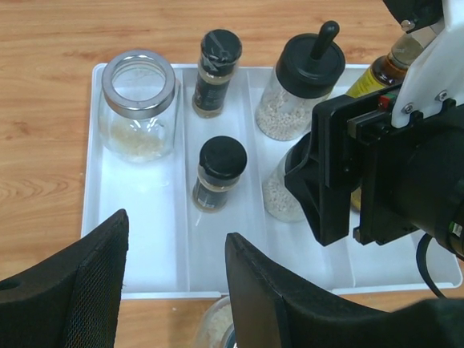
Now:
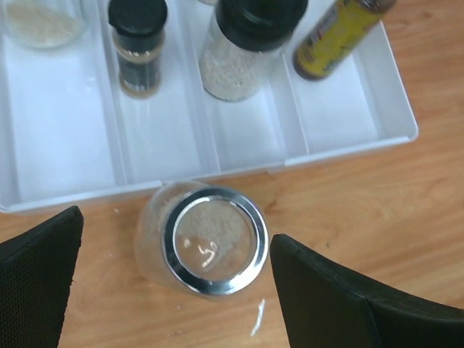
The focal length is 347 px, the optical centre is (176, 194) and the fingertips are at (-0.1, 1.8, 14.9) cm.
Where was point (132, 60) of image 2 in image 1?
[209, 188]
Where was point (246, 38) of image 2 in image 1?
[307, 196]
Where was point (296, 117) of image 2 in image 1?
[346, 251]
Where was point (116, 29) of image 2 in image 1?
[204, 168]
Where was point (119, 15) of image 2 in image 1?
[208, 160]
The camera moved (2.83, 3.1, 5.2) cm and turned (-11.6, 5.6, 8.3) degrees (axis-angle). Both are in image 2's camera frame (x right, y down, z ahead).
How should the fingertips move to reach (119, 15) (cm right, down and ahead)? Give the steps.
Same point in image 1: (208, 160)
Lens distortion: small
Corrected for the turn = (208, 160) rotated by (11.6, -5.6, -8.3) degrees = (164, 85)
Disparity in y = 85 - 15 = 70 px
Pixels from centre = 85 - 194 = -109 px
Depth = (focal length × move down - pixels from centre × move ahead) / disparity = (347 × 3.1 - (-109) × 5.2) / 70 = (1075.7 - (-566.8)) / 70 = 1642.5 / 70 = 23.5 cm
Right of the camera ≈ -4.0 cm
Down from the camera ≈ -12.2 cm
Offset = (right, down, depth) - fingertips = (-4.0, -12.2, 23.5) - (-0.1, 1.8, 14.9) = (-3.9, -14.0, 8.6) cm
Between the fingers? no
